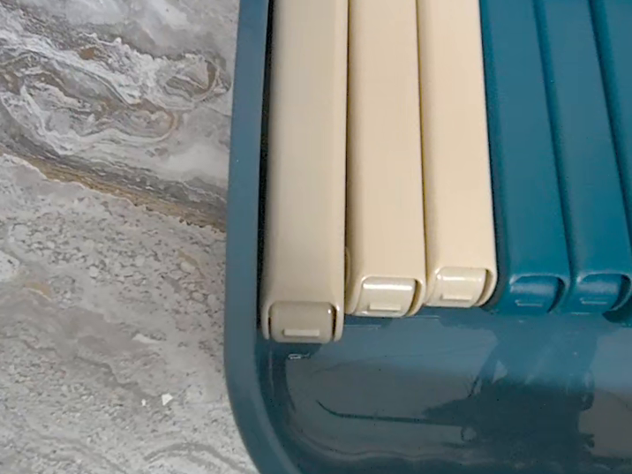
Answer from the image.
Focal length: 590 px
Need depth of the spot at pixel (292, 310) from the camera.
That's 19.1 cm.
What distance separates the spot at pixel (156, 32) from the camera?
That's 24.4 cm.
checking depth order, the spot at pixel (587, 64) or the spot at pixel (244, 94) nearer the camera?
The spot at pixel (244, 94), by the look of it.
